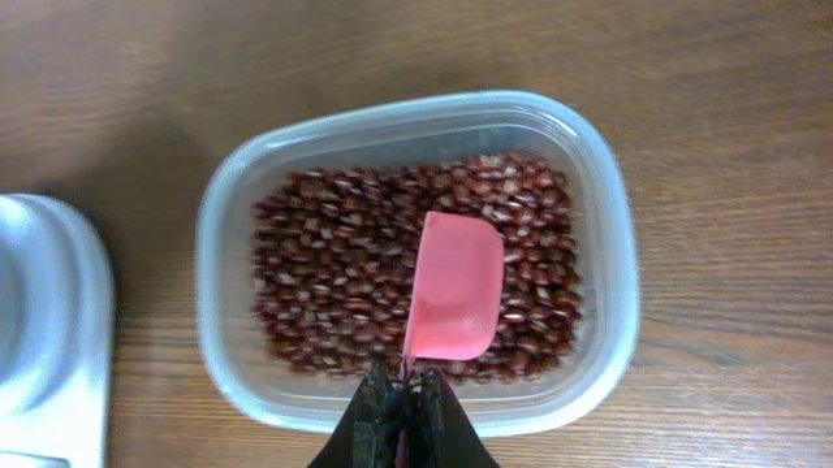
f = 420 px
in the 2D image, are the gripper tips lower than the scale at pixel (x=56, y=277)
Yes
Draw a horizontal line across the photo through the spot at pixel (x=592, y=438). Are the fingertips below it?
No
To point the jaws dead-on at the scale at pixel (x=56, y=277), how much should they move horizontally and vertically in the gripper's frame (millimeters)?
209 mm to the left, 54 mm down
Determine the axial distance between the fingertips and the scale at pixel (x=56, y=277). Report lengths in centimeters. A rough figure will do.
14 cm
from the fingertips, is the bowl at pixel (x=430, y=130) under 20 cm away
Yes
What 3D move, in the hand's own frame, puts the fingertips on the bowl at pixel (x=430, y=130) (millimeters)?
6 mm to the right, 41 mm up, 88 mm forward
